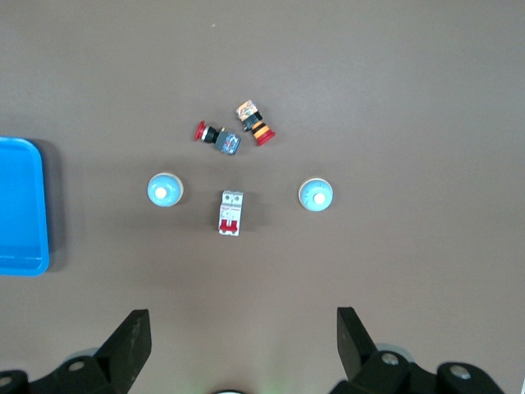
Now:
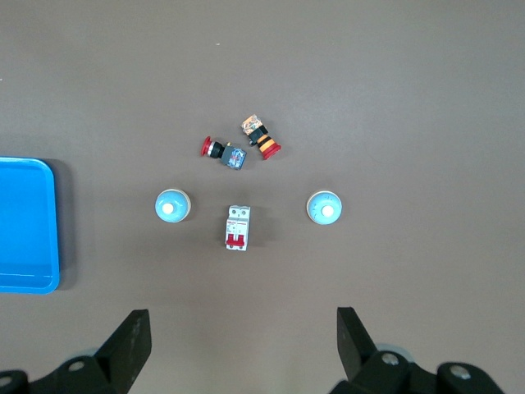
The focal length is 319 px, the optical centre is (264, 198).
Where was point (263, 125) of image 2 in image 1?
[258, 112]
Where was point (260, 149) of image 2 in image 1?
[254, 136]
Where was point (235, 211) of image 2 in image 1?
[228, 197]
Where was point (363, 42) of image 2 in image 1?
[361, 30]
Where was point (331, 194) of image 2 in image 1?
[323, 181]
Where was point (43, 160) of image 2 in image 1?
[29, 140]
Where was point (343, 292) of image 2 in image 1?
[331, 276]
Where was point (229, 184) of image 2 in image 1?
[222, 169]
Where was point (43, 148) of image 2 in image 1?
[29, 127]
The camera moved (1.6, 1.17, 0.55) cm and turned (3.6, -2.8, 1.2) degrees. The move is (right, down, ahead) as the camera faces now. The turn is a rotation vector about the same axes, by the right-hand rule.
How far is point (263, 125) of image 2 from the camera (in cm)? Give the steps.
Match in image 1: (258, 112)
Lens distortion: small
With the camera's turn undone = (258, 112) rotated by (-3.6, 2.8, -1.2) degrees = (272, 133)
Shift in x = 272 − 263 = 9 px, too small to triangulate
Depth ≈ 55.8 cm
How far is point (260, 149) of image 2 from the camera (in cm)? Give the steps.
Match in image 1: (254, 136)
Lens distortion: small
With the camera's turn undone = (254, 136) rotated by (-3.6, 2.8, -1.2) degrees = (269, 157)
Shift in x = 269 − 260 = 9 px, too small to triangulate
Depth ≈ 58.8 cm
